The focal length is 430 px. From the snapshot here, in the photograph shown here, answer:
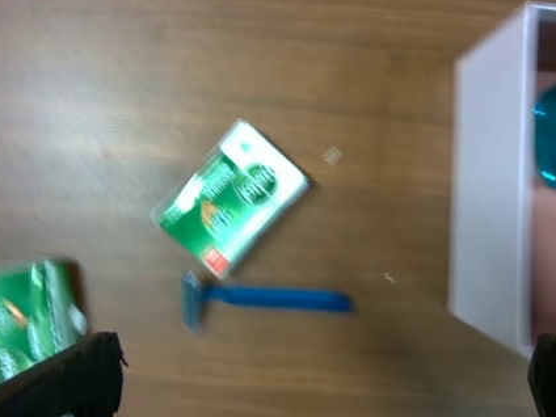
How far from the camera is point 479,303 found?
260 millimetres

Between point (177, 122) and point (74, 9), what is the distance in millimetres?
105

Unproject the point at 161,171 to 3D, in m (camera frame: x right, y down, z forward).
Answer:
(-0.079, -0.026, 0.306)

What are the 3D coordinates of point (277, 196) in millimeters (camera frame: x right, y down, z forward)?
(0, -8, 278)

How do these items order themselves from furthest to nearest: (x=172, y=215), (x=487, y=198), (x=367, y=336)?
(x=367, y=336) > (x=172, y=215) > (x=487, y=198)

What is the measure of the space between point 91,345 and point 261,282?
21.7cm

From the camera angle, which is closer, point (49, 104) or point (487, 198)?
point (487, 198)

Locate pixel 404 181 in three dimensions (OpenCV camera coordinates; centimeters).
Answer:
(9.3, -2.0, 30.4)

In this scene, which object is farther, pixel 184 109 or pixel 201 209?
pixel 184 109

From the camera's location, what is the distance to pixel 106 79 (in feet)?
1.011

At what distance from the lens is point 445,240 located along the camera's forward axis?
0.303 m

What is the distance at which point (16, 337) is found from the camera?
27.9 cm

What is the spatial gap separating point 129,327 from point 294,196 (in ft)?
0.473

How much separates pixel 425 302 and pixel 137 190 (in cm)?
22.0

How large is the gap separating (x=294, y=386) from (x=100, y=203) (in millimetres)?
185

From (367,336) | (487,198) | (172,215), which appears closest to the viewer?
(487,198)

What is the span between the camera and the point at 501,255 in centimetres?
23.2

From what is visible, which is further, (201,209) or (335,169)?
(335,169)

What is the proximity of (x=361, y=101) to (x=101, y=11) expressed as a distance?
0.631 feet

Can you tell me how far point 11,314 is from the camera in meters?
0.279

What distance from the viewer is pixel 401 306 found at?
11.89 inches

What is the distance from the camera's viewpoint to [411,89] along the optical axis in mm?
305

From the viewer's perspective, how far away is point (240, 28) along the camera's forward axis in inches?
12.11
